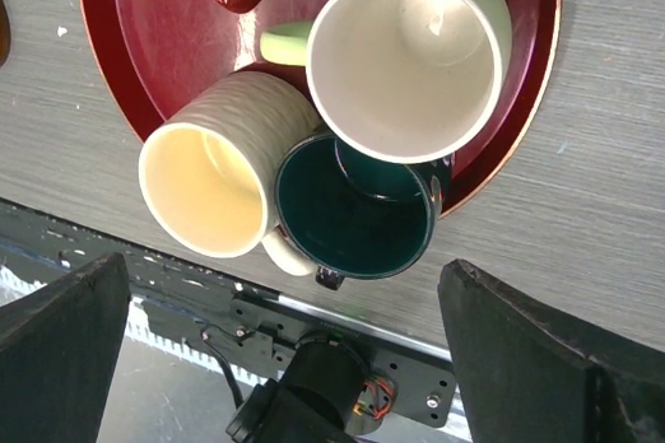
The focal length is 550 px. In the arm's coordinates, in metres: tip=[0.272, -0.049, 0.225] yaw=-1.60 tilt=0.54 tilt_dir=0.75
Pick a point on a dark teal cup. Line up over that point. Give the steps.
Dark teal cup: at (358, 201)
Going straight down, the gripper lands at: (402, 107)
Gap right in the image ≈ -0.034 m
Gap up in the image ≈ -0.088 m
Image right, in the arm's axes = (cos(yaw), sin(yaw)) = (cos(-1.60), sin(-1.60)) = (-0.029, -1.000)
Image up, in the arm's axes = (-sin(yaw), cos(yaw)) = (1.000, -0.029)
Move = gap right * image right + gap up * image up = -0.034 * (-0.029, -1.000) + (-0.088) * (1.000, -0.029) = (-0.087, 0.037) m
New position = tip + move = (0.272, -0.049) + (-0.087, 0.037) = (0.185, -0.012) m
Distance to move = sqrt((-0.087)^2 + 0.037^2) = 0.095 m
Already lined up (within 0.02 m)? 0.095 >= 0.02, so no
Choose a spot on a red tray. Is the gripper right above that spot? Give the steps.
Red tray: at (171, 42)
Going straight down, the gripper lands at: (402, 107)
Gap right in the image ≈ -0.184 m
Gap up in the image ≈ -0.001 m
Image right, in the arm's axes = (cos(yaw), sin(yaw)) = (cos(-1.60), sin(-1.60)) = (-0.029, -1.000)
Image up, in the arm's axes = (-sin(yaw), cos(yaw)) = (1.000, -0.029)
Move = gap right * image right + gap up * image up = -0.184 * (-0.029, -1.000) + (-0.001) * (1.000, -0.029) = (0.004, 0.184) m
New position = tip + move = (0.272, -0.049) + (0.004, 0.184) = (0.276, 0.135) m
Distance to move = sqrt(0.004^2 + 0.184^2) = 0.184 m
Lined up (within 0.02 m)? 0.184 >= 0.02, so no
